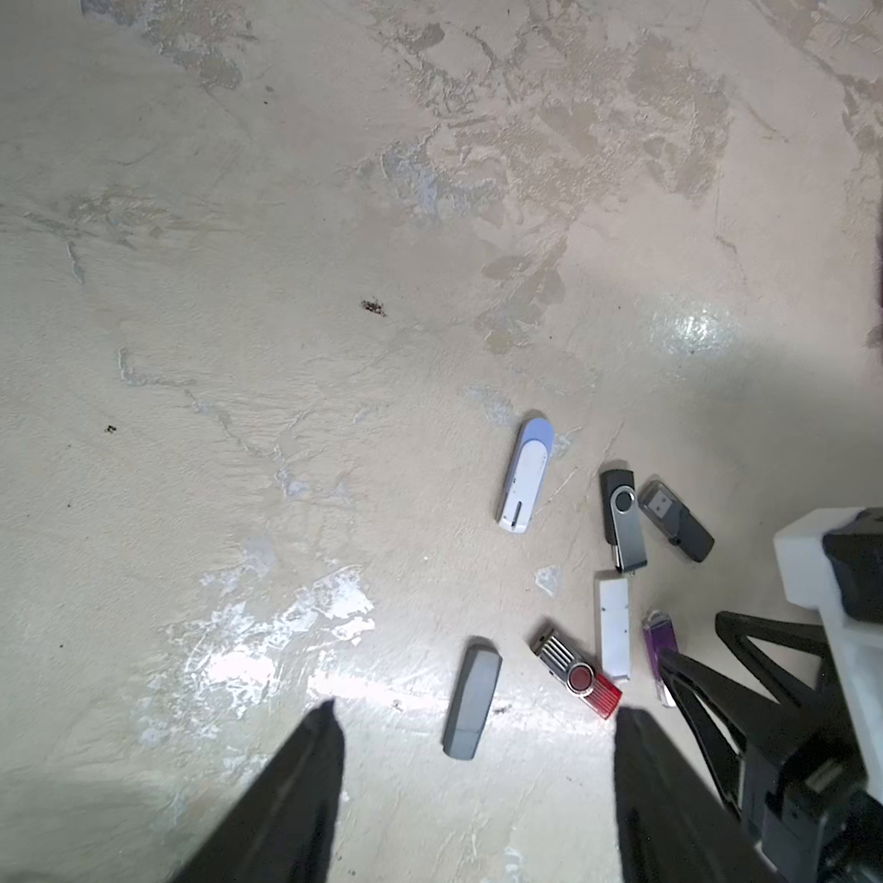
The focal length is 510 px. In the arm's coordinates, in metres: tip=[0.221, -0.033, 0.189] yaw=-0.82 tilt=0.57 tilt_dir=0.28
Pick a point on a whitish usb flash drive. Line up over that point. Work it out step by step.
Whitish usb flash drive: at (534, 446)
Going straight down, the gripper lands at: (396, 564)
Offset right in the picture ≈ 0.072 m
Offset up in the picture ≈ 0.057 m
Picture right, in the arm's axes = (cos(yaw), sin(yaw)) = (cos(-0.82), sin(-0.82)) = (0.682, -0.731)
Picture up, in the arm's axes = (-sin(yaw), cos(yaw)) = (0.731, 0.682)
Move = offset right × picture right + offset up × picture up = 0.072 × (0.682, -0.731) + 0.057 × (0.731, 0.682) = (0.091, -0.014) m
New position = tip + move = (0.221, -0.033) + (0.091, -0.014) = (0.312, -0.047) m
Length of the move = √(0.091² + (-0.014)²) = 0.092 m
Lined up before the move (within 0.02 m)? 0.092 ≥ 0.02, so no
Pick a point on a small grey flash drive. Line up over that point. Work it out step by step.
Small grey flash drive: at (483, 662)
Going straight down, the gripper lands at: (396, 564)
Offset right in the picture ≈ 0.045 m
Offset up in the picture ≈ -0.050 m
Picture right, in the arm's axes = (cos(yaw), sin(yaw)) = (cos(-0.82), sin(-0.82)) = (0.682, -0.731)
Picture up, in the arm's axes = (-sin(yaw), cos(yaw)) = (0.731, 0.682)
Move = offset right × picture right + offset up × picture up = 0.045 × (0.682, -0.731) + (-0.050) × (0.731, 0.682) = (-0.006, -0.067) m
New position = tip + move = (0.221, -0.033) + (-0.006, -0.067) = (0.215, -0.100) m
Length of the move = √((-0.006)² + (-0.067)²) = 0.067 m
Lined up before the move (within 0.02 m)? 0.067 ≥ 0.02, so no
